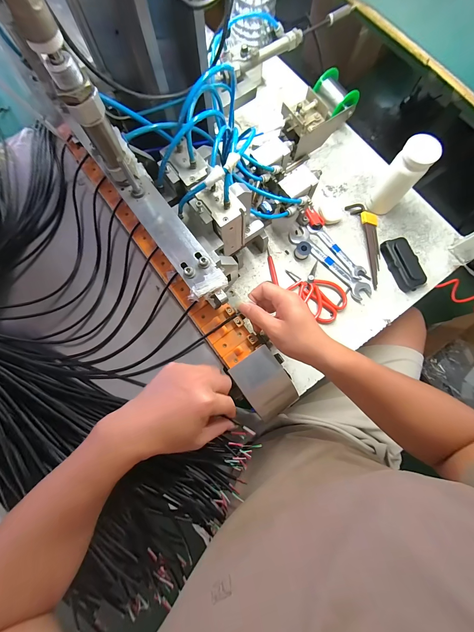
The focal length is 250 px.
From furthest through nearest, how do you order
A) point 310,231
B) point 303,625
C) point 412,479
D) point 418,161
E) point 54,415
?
point 310,231, point 418,161, point 54,415, point 412,479, point 303,625

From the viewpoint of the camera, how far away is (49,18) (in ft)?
0.545

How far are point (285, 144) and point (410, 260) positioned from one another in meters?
0.323

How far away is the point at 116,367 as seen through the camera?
34.2 cm

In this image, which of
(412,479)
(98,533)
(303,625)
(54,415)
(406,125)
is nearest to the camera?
(303,625)

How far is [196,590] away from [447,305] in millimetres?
1289

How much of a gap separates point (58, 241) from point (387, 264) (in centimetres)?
59.2

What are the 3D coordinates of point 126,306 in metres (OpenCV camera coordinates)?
(-0.161, -0.014, 0.361)

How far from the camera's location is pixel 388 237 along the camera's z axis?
503mm

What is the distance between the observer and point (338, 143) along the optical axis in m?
0.557

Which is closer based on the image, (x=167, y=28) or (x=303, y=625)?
(x=303, y=625)

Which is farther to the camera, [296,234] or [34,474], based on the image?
[296,234]

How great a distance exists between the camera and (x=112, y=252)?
0.377 meters

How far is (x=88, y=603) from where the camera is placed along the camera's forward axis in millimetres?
285

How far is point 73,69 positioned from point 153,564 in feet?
1.617

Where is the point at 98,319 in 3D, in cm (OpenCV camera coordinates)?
(-19.9, 0.5, 35.6)

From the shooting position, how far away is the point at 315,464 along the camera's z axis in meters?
0.320

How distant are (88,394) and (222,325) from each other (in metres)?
0.200

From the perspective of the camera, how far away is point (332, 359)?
0.956 feet

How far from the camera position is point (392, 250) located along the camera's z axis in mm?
483

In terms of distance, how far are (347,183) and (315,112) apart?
0.148 metres

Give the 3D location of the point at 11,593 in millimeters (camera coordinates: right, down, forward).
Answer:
(-185, 228, 202)
